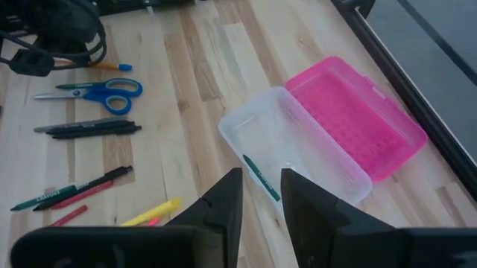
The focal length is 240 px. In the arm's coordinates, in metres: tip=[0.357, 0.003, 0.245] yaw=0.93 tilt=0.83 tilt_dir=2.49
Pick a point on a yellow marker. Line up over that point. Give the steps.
Yellow marker: at (171, 205)
Spot straight below the gripper: (242, 233)
Error right in the picture ~ -0.103 m
Error up in the picture ~ 0.036 m
Picture right, in the arm's axes = (cos(yaw), sin(yaw)) = (cos(0.93), sin(0.93)) = (0.598, 0.802)
Picture up, in the arm's axes = (-sin(yaw), cos(yaw)) = (-0.802, 0.598)
Move = error right * picture right + error up * picture up = -0.103 * (0.598, 0.802) + 0.036 * (-0.802, 0.598) = (-0.090, -0.061) m
Goal = tip + move = (0.357, 0.003) + (-0.090, -0.061) = (0.267, -0.058) m
Distance to move = sqrt((-0.090)**2 + (-0.061)**2) = 0.109 m
Lined up already (within 0.02 m)? 0.109 >= 0.02, so no
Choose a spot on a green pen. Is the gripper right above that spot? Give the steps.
Green pen: at (250, 164)
Spot straight below the gripper: (242, 233)
Error right in the picture ~ 0.012 m
Error up in the picture ~ 0.100 m
Picture right, in the arm's axes = (cos(yaw), sin(yaw)) = (cos(0.93), sin(0.93)) = (0.598, 0.802)
Picture up, in the arm's axes = (-sin(yaw), cos(yaw)) = (-0.802, 0.598)
Move = error right * picture right + error up * picture up = 0.012 * (0.598, 0.802) + 0.100 * (-0.802, 0.598) = (-0.073, 0.069) m
Goal = tip + move = (0.357, 0.003) + (-0.073, 0.069) = (0.284, 0.072) m
Distance to move = sqrt((-0.073)**2 + 0.069**2) = 0.100 m
Lined up (within 0.02 m)? 0.100 >= 0.02, so no
